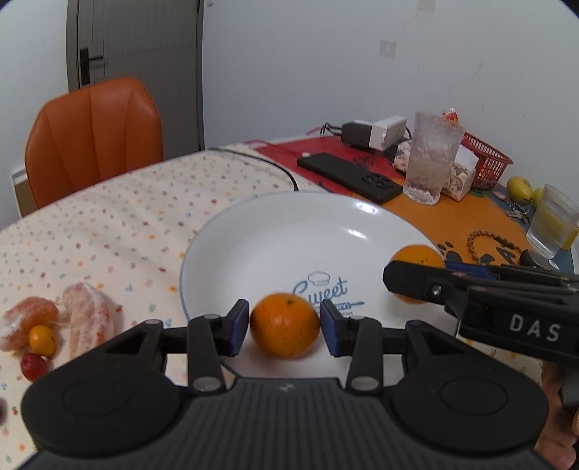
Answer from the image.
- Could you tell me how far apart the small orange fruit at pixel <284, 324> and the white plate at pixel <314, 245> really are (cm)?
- ~11.8cm
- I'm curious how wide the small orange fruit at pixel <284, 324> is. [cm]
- ~3.9cm
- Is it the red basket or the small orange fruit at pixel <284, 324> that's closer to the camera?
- the small orange fruit
